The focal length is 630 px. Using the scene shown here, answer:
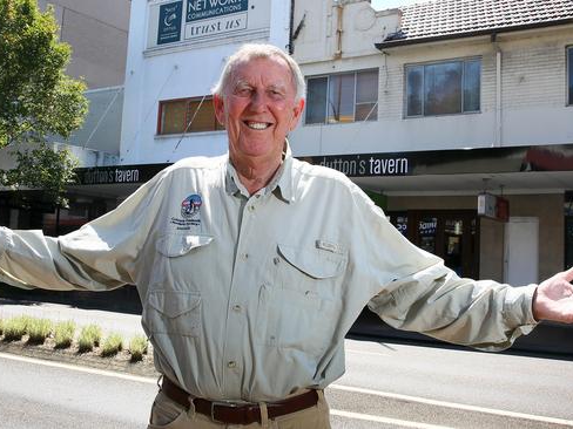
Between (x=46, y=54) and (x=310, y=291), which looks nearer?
(x=310, y=291)

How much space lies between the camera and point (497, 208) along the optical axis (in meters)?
16.5

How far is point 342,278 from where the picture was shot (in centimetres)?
246

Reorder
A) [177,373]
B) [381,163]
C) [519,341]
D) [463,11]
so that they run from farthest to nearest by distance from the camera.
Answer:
[463,11], [381,163], [519,341], [177,373]

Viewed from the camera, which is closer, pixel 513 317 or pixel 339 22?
pixel 513 317

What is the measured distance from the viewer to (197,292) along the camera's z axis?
91.7 inches

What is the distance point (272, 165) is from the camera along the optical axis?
262 cm

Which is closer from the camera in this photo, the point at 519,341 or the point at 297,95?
the point at 297,95

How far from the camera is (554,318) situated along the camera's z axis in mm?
2315

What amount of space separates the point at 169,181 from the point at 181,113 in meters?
20.9

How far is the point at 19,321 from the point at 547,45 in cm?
1473

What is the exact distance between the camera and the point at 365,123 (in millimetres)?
19074

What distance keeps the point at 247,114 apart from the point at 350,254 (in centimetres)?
70

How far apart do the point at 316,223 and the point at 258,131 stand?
1.43ft

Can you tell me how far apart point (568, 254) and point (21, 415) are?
15.1 metres

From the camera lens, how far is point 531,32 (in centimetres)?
1698

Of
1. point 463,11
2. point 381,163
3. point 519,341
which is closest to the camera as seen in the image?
point 519,341

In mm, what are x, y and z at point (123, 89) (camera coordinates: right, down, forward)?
(-6737, -5180, 26074)

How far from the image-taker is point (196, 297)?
2.33m

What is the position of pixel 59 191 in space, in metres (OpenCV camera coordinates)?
(-7.01, -0.71, 19.38)

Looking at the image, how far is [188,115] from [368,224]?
2075 cm

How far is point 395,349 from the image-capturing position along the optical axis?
37.2 feet

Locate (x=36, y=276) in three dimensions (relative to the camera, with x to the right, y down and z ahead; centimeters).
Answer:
(-103, 25, 260)
